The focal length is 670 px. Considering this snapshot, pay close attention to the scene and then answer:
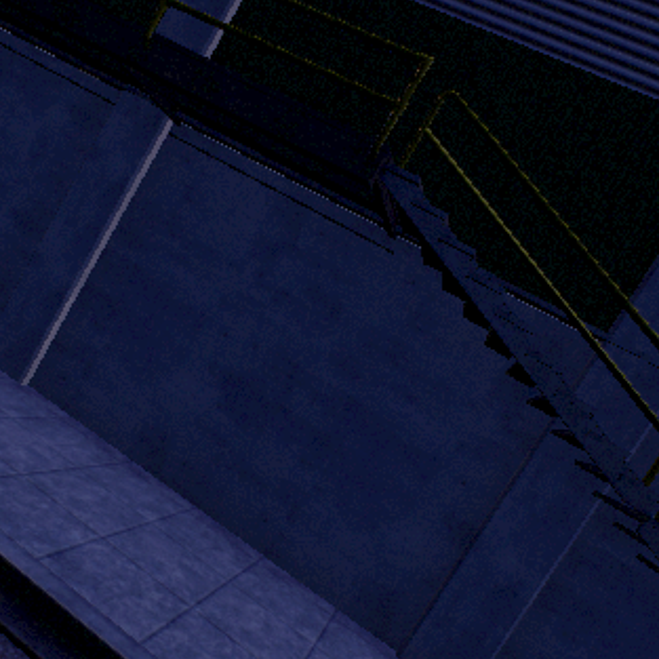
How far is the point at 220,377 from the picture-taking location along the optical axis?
10.0 m

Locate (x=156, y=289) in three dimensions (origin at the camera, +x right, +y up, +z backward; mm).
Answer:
(-2751, 599, -10380)

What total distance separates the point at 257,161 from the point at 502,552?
6.48 m

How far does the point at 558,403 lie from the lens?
6663mm

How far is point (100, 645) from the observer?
5229 millimetres

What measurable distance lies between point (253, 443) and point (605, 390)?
15.4 ft

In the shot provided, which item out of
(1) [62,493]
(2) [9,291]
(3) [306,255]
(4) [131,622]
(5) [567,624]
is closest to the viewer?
(4) [131,622]

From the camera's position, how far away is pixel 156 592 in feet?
21.6

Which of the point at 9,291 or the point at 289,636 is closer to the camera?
the point at 289,636

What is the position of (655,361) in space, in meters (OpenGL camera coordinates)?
(3.90, -0.44, -8.84)

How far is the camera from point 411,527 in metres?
9.26

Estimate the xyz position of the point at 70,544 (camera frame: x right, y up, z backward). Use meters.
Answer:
(-2.66, -2.21, -6.44)

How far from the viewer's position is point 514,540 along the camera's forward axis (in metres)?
8.84

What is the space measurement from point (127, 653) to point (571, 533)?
19.1 ft

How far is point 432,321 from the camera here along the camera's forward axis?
9610 mm

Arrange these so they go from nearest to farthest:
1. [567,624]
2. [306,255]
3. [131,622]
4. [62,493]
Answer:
[131,622]
[62,493]
[567,624]
[306,255]

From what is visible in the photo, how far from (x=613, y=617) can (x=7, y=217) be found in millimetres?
10823

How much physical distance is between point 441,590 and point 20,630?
5631mm

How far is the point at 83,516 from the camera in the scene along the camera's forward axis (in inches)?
284

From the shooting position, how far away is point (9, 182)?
11.1m

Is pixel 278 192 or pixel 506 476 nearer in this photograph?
pixel 506 476

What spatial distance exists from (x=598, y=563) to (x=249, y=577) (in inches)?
174

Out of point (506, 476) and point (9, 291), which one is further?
point (9, 291)
